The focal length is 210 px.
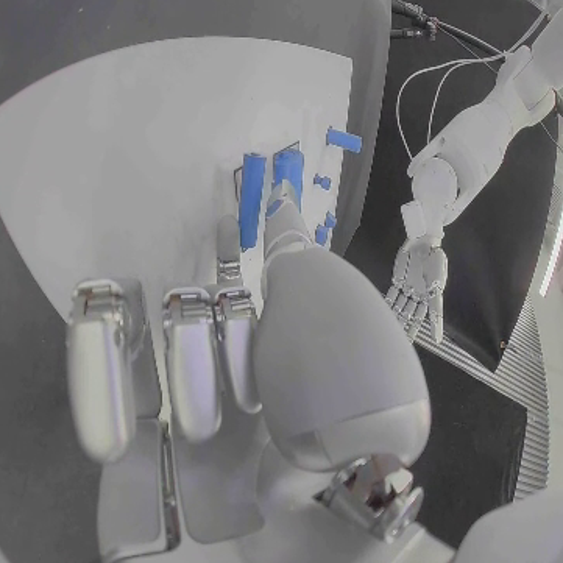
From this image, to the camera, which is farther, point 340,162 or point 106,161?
point 340,162

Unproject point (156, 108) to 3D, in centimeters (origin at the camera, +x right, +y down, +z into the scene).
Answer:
(-6.0, -6.5, 7.6)

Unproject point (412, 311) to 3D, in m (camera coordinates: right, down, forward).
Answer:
(0.240, 0.047, 0.344)

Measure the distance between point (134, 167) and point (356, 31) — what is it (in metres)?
0.359

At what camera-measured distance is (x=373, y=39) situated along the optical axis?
0.298 meters

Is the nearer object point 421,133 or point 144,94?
point 144,94

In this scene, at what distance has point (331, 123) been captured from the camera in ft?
0.796

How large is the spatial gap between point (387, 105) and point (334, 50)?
61.6 centimetres

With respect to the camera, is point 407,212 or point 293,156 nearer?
point 293,156

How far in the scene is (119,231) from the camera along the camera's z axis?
0.082m

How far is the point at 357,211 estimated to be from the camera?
67.0cm

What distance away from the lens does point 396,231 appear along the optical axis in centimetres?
84.2

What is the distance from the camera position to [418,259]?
0.320 m

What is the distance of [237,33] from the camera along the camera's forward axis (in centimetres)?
9.3

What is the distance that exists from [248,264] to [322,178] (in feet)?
0.410

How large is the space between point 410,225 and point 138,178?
1.100 ft

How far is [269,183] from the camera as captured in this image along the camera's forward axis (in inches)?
6.31
